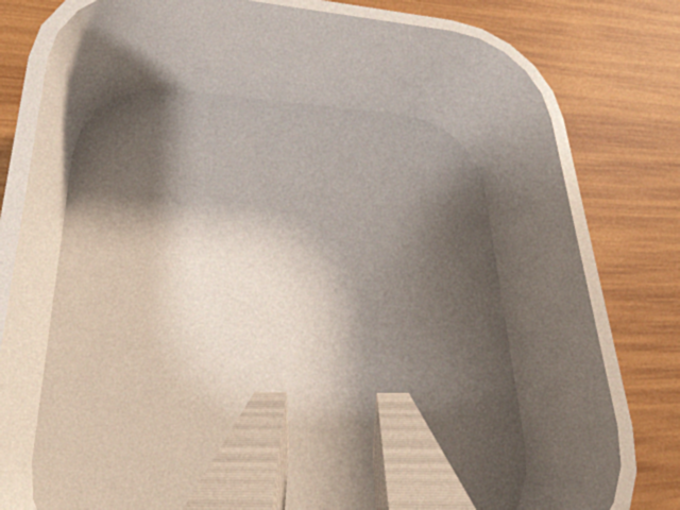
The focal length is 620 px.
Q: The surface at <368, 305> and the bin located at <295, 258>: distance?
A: 3.3 cm
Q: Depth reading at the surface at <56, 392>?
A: 19.9 cm
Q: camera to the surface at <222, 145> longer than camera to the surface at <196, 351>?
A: yes
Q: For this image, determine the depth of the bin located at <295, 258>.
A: 23.7 cm
